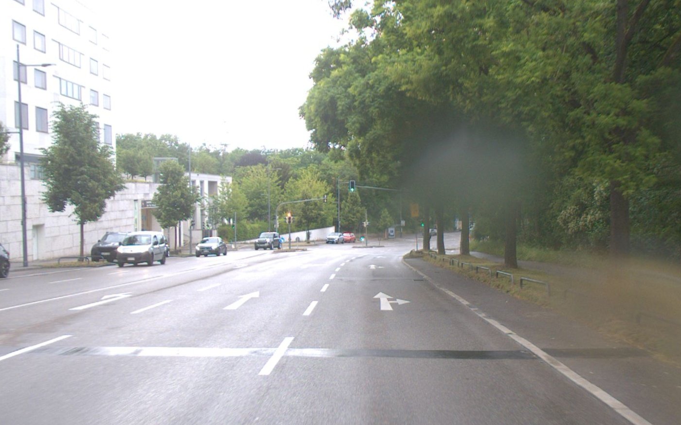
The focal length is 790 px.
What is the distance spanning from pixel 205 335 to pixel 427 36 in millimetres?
5860

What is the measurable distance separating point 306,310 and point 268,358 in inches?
262

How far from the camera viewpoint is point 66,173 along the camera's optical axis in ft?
139

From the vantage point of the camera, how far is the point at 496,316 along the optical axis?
15029mm

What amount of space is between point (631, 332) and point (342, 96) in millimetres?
12745

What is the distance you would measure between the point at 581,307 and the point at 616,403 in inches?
289

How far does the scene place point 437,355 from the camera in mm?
10163

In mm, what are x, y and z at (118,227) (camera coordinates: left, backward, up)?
(19335, -69714, -1283)

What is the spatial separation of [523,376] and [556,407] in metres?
1.73

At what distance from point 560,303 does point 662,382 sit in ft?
23.4

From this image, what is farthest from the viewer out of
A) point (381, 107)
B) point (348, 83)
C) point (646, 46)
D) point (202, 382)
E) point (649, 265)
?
point (649, 265)

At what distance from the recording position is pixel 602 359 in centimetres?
979

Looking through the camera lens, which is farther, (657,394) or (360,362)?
(360,362)

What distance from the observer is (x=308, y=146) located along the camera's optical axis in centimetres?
3026

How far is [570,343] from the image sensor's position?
36.6ft

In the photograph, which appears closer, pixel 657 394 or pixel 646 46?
pixel 657 394

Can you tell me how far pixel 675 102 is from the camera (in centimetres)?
1422

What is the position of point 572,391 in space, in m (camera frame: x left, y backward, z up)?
(-2.36, -7.86, -1.73)

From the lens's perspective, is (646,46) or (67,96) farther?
(67,96)

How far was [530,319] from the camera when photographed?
14266mm

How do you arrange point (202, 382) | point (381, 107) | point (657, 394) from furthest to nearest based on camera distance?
point (381, 107)
point (202, 382)
point (657, 394)

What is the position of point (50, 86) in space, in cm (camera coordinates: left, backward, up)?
(2440, -6777, 1015)

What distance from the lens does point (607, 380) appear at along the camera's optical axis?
8.45m
